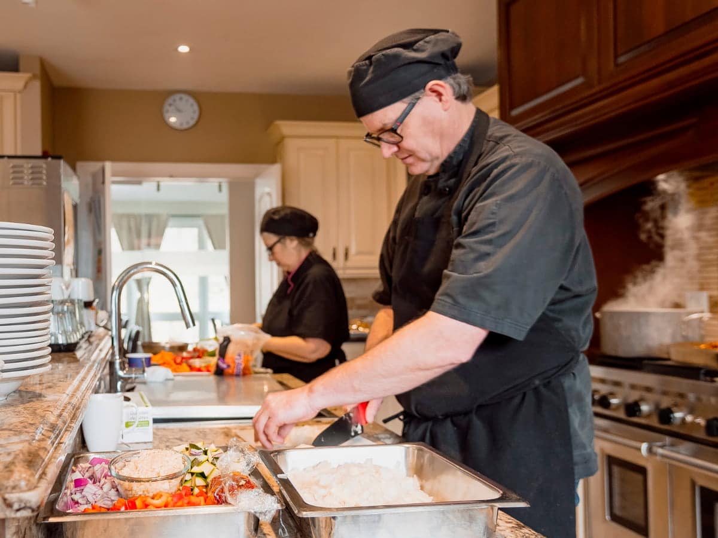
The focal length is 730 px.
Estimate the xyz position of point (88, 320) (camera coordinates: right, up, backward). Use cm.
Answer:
(-89, -17, -238)

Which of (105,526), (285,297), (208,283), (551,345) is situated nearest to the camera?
(105,526)

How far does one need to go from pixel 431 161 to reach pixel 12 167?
324 centimetres

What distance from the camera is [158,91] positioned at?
222 inches

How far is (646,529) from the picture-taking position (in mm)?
2285

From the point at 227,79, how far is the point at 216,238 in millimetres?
4389

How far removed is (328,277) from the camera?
3109 millimetres

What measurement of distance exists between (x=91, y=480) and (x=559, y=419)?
90 cm

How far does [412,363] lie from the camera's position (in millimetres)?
1293

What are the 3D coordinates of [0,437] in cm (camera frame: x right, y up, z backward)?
(-38, -18, -77)

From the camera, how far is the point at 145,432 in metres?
1.65

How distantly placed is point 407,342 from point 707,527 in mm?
1304

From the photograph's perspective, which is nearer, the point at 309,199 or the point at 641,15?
the point at 641,15

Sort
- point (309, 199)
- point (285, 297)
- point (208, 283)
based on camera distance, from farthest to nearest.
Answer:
point (208, 283)
point (309, 199)
point (285, 297)

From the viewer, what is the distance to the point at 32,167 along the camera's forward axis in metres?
4.05

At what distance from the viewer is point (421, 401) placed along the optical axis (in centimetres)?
155

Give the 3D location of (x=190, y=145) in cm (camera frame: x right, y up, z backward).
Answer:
(-132, 97, -571)

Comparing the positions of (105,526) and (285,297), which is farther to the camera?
(285,297)

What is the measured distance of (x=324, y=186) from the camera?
559 centimetres

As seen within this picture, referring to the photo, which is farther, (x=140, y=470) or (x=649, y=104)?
(x=649, y=104)

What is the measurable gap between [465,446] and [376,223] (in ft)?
13.7

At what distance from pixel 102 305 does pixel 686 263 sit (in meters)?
4.25

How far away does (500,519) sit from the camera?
3.50 ft
